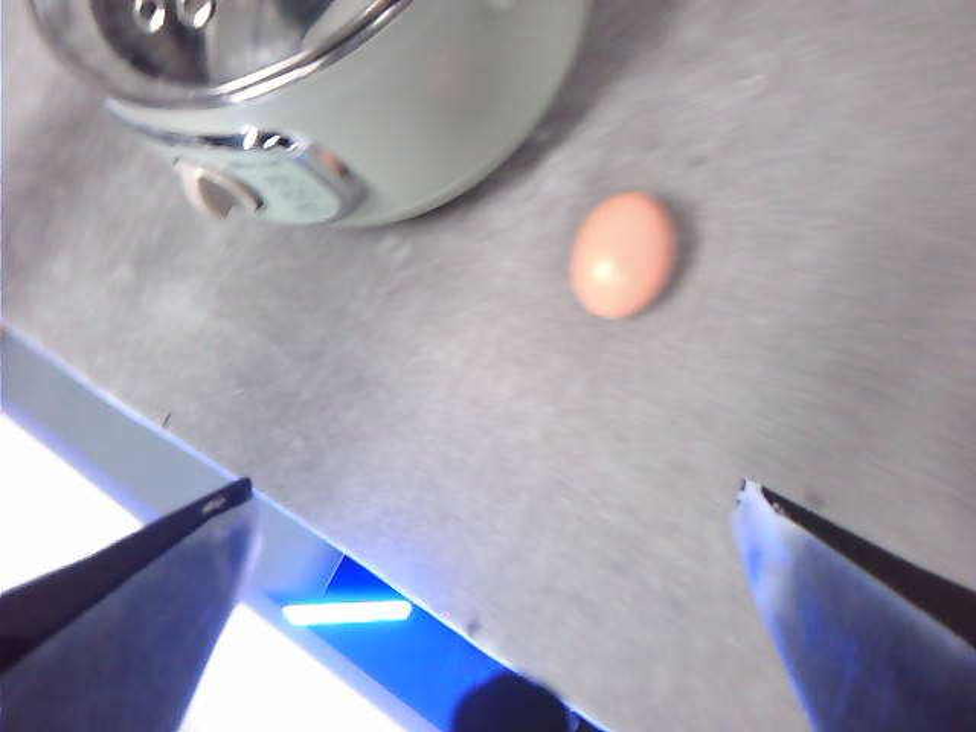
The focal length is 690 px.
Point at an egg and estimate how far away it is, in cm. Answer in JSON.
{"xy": [626, 250], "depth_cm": 30.1}
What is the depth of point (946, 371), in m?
0.285
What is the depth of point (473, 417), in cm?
34.7
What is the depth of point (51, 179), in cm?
48.1
